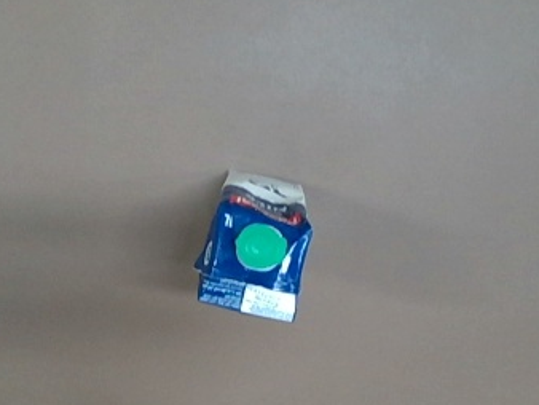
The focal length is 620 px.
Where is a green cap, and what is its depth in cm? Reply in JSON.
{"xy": [260, 243], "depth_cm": 43.0}
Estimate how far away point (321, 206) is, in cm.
62.7
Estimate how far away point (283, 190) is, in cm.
56.6
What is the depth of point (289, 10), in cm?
59.1
